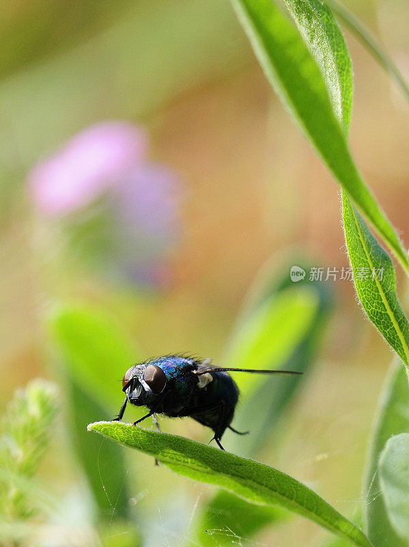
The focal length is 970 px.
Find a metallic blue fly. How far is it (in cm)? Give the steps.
Position in the image: (186, 390)
Edge pixels: (123, 383), (300, 372)
Size in pixels = sqrt((300 - 123)^2 + (383 - 372)^2) = 177 px
Real size: about 1.1 cm
Distance = focal length * real size / size in pixels = 970 * 1.1 / 177 = 6.0 cm
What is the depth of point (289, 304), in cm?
7.4
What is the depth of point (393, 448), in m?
0.052
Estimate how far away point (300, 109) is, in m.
0.045
